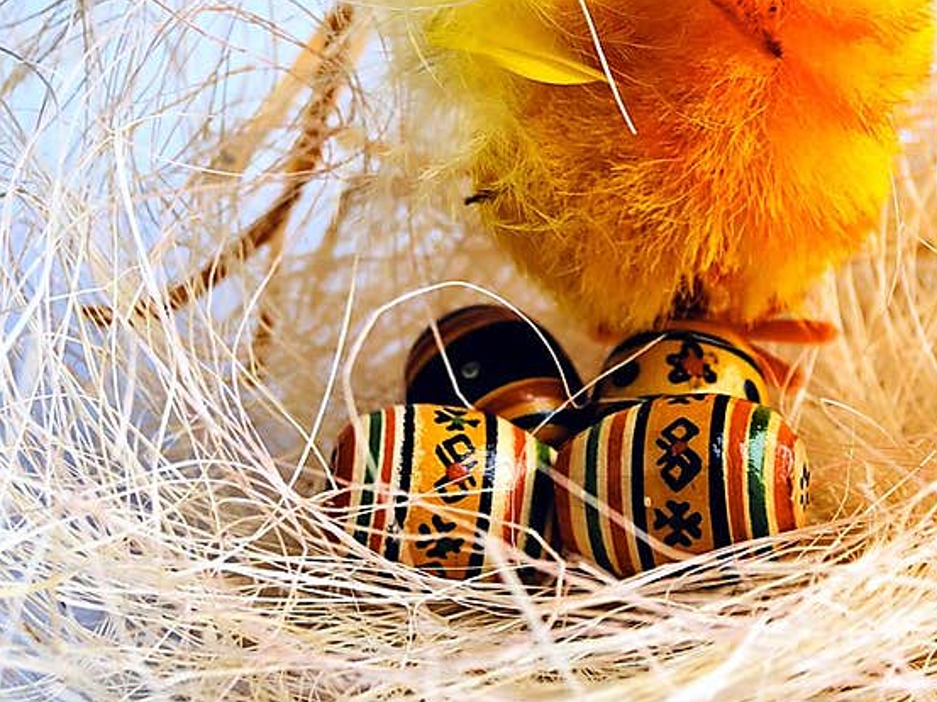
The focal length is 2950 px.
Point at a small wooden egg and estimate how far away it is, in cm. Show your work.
Pixel: (678, 482)
Endpoints: (558, 504), (805, 458)
Span in pixels = sqrt((805 - 558)**2 + (504 - 458)**2) = 251 px
True span ~ 2.3 cm
Distance = focal length * true span / span in pixels = 2950 * 2.3 / 251 = 27.0 cm
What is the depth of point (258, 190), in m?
0.320
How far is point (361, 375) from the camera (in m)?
0.324
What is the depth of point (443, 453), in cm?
27.0
